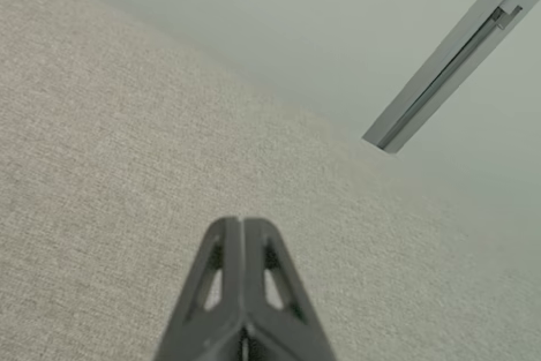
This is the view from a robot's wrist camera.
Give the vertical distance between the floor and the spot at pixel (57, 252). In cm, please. 0.0 cm
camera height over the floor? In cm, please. 19.2 cm
